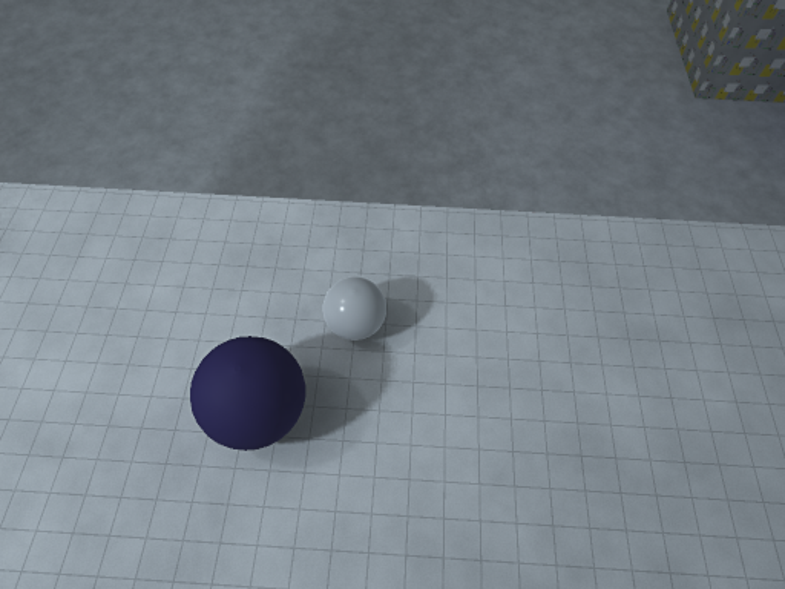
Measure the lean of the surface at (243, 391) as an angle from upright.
67°.
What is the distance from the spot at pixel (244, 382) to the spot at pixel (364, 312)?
3.6 inches.
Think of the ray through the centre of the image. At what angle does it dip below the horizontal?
58°.
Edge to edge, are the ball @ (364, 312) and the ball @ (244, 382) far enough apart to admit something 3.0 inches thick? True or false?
False.
